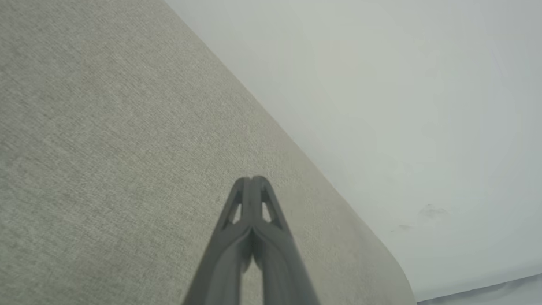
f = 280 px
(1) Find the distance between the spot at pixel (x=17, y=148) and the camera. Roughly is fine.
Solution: approximately 15 centimetres
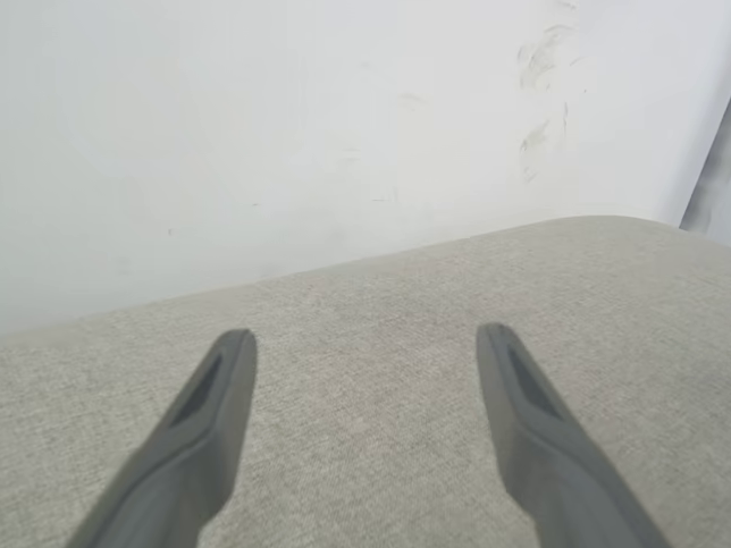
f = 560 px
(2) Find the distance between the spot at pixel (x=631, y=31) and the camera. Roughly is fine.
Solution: approximately 66 centimetres
